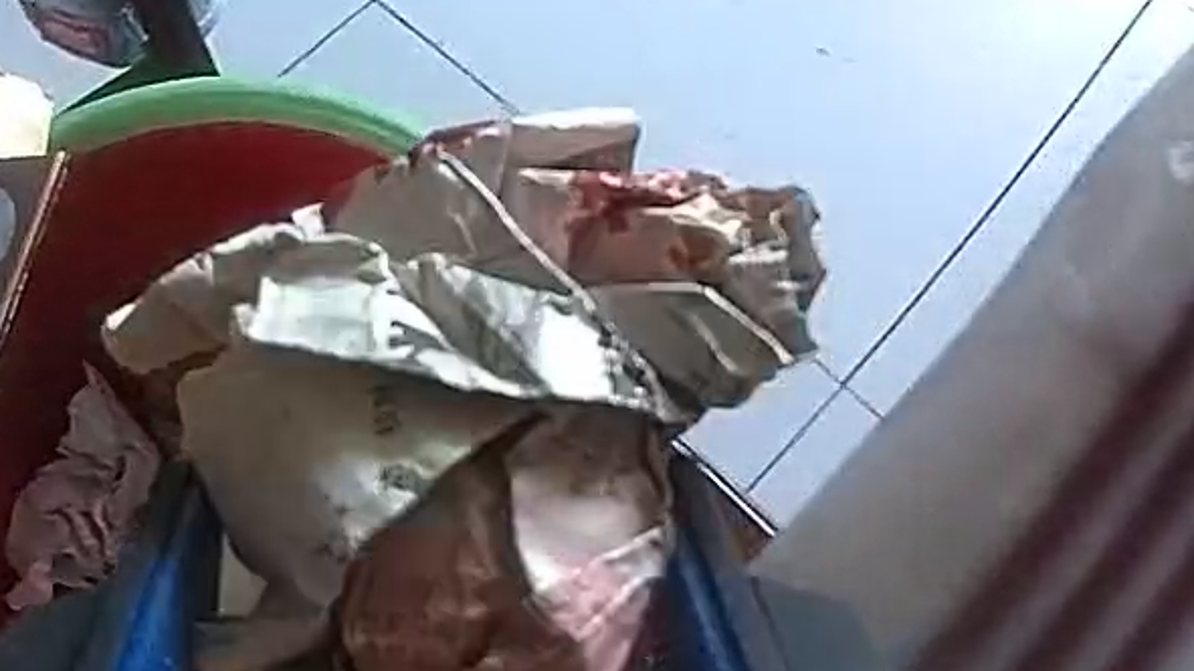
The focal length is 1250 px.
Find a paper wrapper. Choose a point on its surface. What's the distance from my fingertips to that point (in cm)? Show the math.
Where the fingertips would meet: at (442, 520), depth ≈ 12.9 cm
Paper wrapper: at (433, 382), depth ≈ 11.1 cm
Forward = object depth - fingertip depth = 11.1 - 12.9 = -1.8 cm
Right of the fingertips ≈ -0.1 cm
Down from the fingertips ≈ -1.8 cm
Total distance = √(forward² + right² + down²) = √((-1.8)² + (-0.1)² + (-1.8)²) = 2.5 cm
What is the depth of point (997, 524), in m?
0.226
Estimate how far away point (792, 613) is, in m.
0.093
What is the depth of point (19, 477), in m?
0.433
